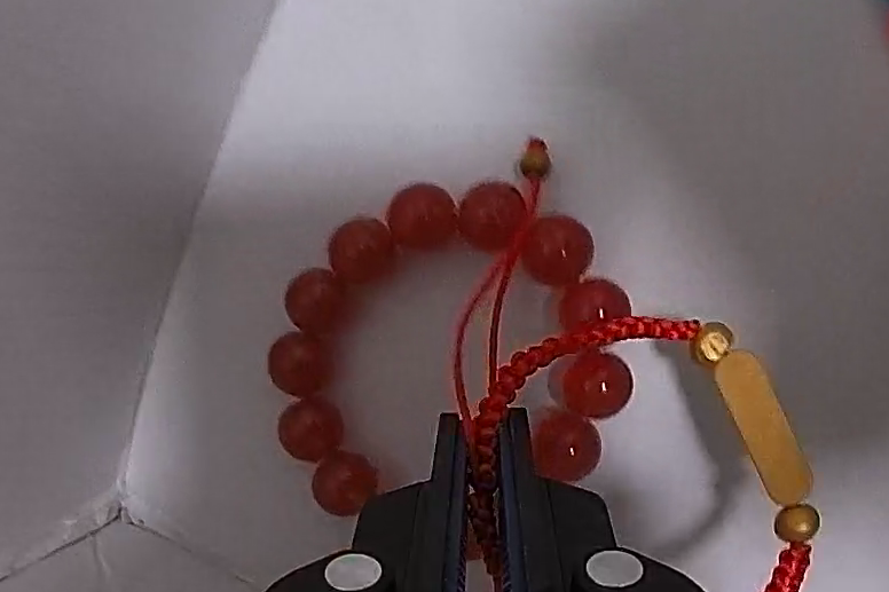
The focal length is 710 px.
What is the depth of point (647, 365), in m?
0.14
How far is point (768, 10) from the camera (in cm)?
13.7
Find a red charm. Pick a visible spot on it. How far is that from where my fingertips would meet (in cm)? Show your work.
Where the fingertips would meet: at (477, 455), depth: about 13.1 cm
Red charm: at (424, 219), depth: about 13.5 cm
Forward = object depth - fingertip depth = 13.5 - 13.1 = 0.4 cm
Right of the fingertips: about -1.0 cm
Down from the fingertips: about -4.5 cm
Straight-line distance = sqrt(forward^2 + right^2 + down^2) = sqrt(0.4^2 + (-1.0)^2 + (-4.5)^2) = 4.6 cm
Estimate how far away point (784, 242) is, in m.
0.14
